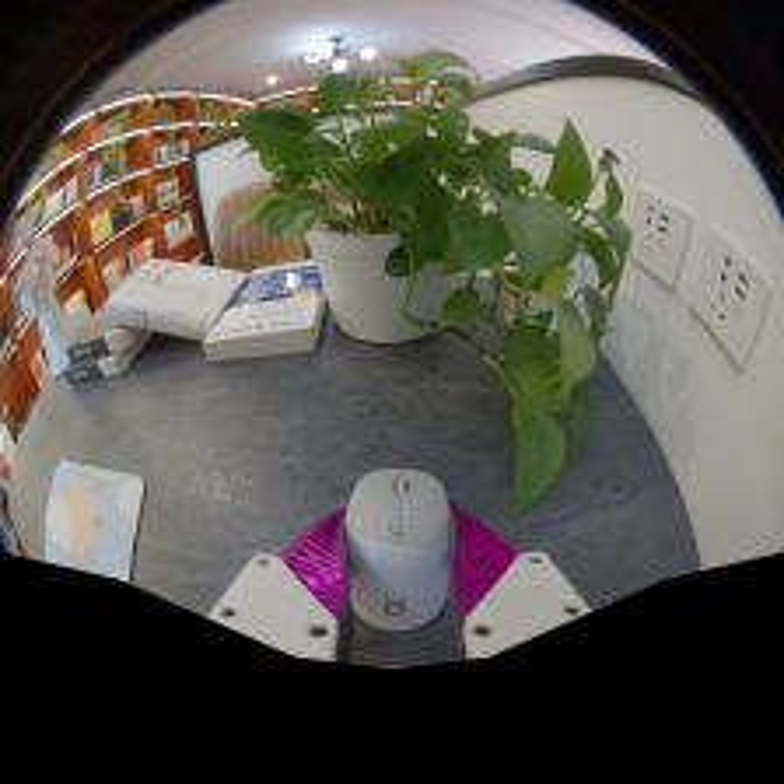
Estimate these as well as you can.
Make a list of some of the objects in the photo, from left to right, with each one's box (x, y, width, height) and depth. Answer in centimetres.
1. book: [105, 259, 140, 81], 33.3 cm
2. book: [203, 262, 123, 98], 33.9 cm
3. wooden chair: [214, 182, 90, 91], 106.6 cm

